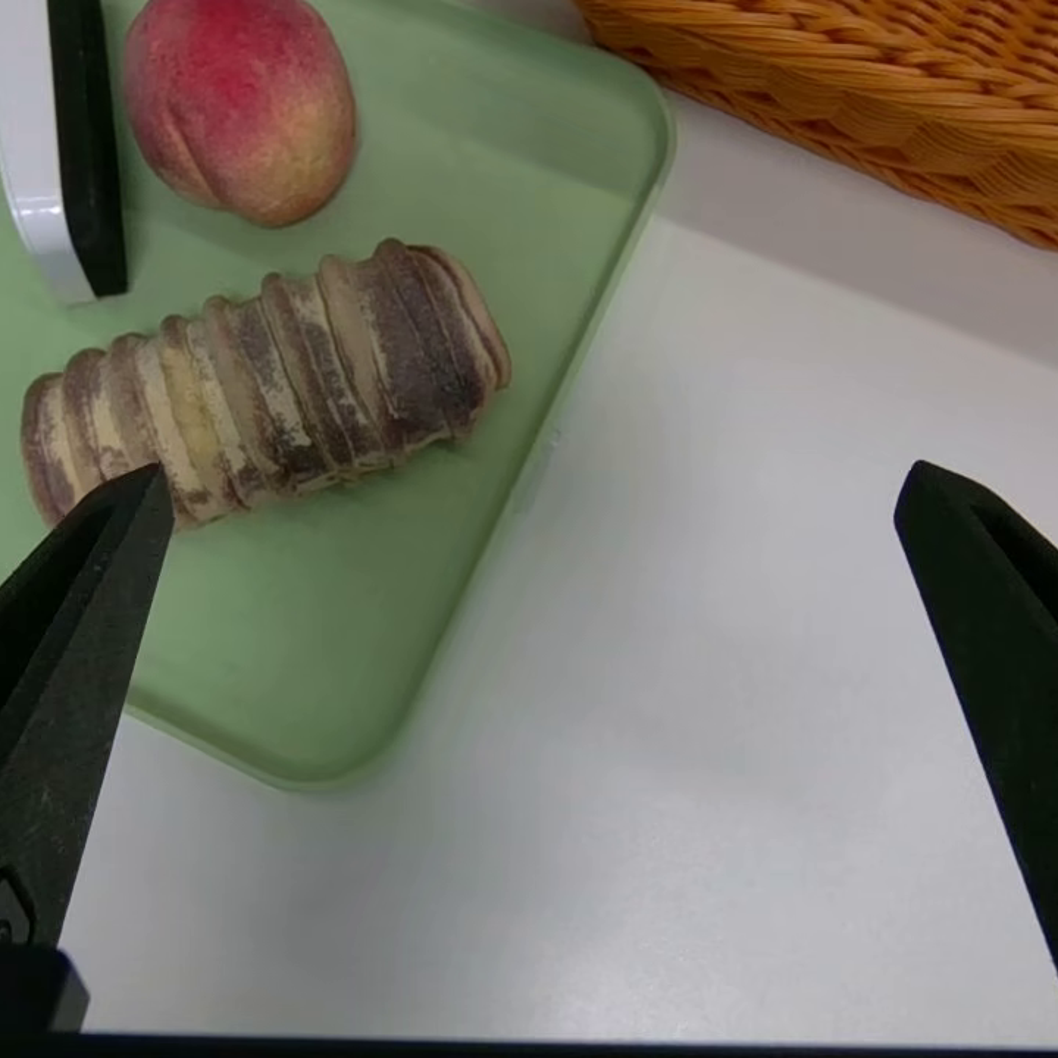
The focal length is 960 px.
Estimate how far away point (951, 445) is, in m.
0.307
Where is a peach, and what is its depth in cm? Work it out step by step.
Position in the image: (241, 105)
Edges: (128, 113), (354, 113)
Size in pixels = 354 - 128 = 226 px
Physical size ≈ 6.9 cm
Distance from the camera = focal length · physical size / size in pixels = 960 · 6.9 / 226 = 29.3 cm
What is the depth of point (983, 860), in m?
0.283
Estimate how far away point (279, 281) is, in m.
0.291
